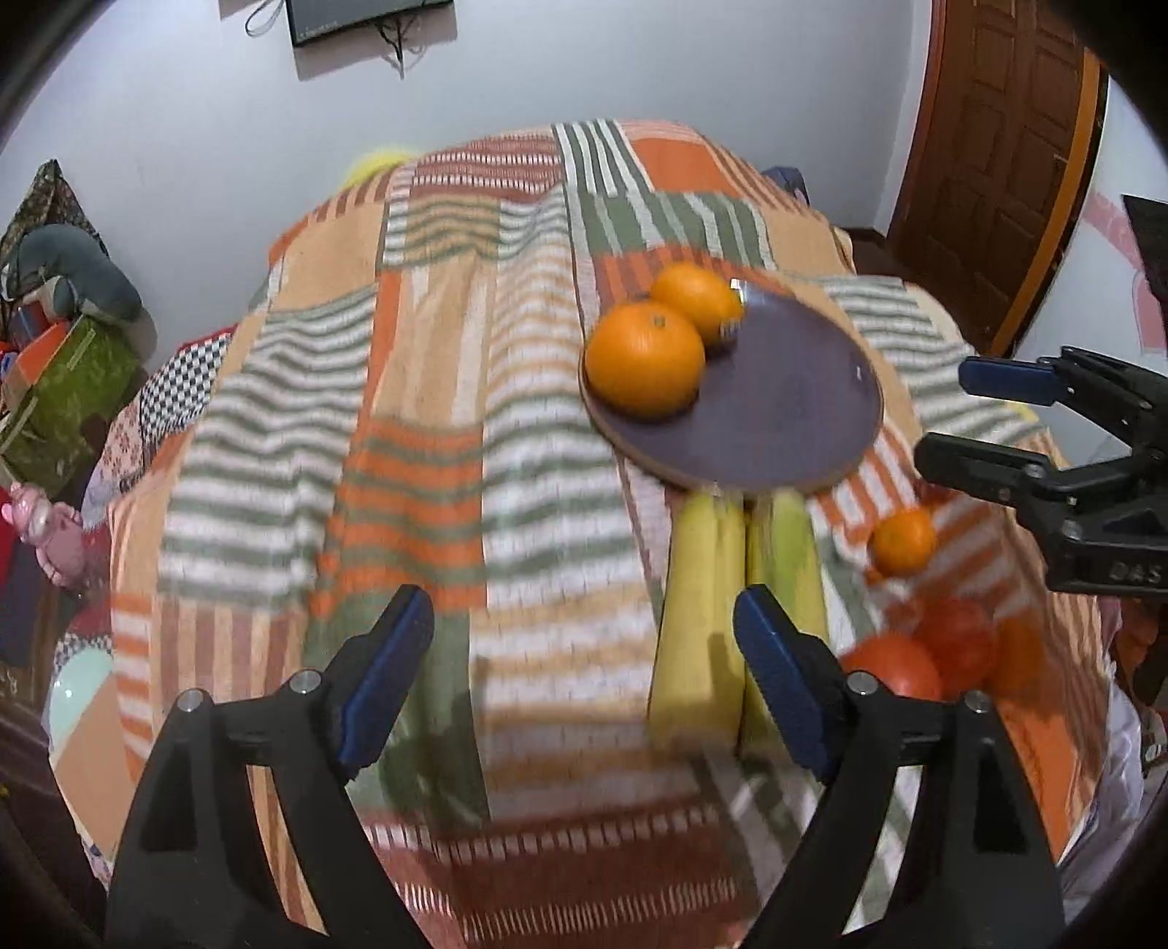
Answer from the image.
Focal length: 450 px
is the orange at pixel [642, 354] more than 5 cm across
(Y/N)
Y
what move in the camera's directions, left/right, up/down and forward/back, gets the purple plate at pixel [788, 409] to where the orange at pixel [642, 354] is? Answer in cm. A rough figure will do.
Left: 10 cm; up: 2 cm; back: 3 cm
